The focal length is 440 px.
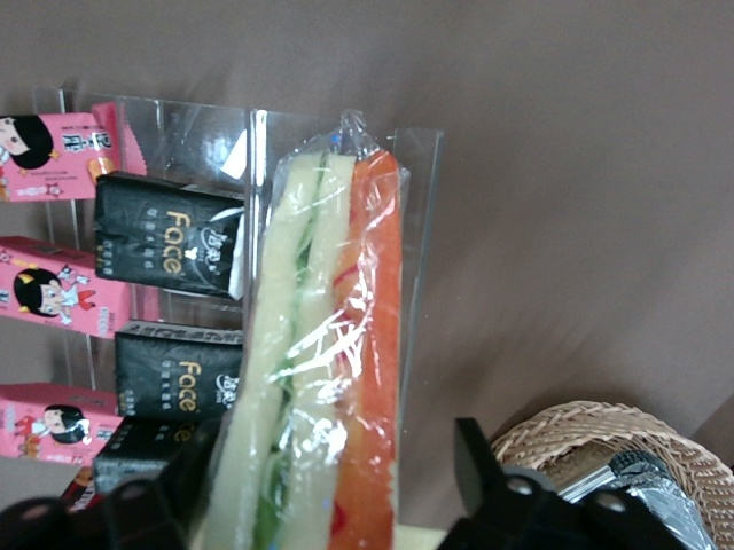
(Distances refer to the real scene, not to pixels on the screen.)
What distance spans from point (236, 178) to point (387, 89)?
0.409 feet

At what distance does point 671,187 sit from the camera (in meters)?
0.34

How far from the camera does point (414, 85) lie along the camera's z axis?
1.008ft

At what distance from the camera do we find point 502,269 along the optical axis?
35.2 centimetres

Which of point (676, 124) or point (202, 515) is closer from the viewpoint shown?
point (202, 515)

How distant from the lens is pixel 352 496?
12.0cm

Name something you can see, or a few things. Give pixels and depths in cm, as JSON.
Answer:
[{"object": "sandwich", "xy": [314, 377], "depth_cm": 12.9}]

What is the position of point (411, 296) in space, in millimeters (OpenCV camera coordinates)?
(31, 17, 355)

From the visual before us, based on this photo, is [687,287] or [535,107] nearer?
[535,107]

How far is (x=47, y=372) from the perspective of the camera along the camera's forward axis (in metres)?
0.37

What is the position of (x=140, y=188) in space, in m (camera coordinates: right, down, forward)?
(-0.111, -0.042, 0.211)

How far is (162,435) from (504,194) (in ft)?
0.91

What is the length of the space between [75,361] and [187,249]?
0.769ft

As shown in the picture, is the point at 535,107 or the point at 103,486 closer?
the point at 103,486

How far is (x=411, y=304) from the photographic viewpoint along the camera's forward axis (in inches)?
14.04

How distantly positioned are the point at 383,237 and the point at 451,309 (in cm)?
22.1

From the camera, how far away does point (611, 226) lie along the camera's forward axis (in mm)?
343

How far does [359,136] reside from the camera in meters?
0.17
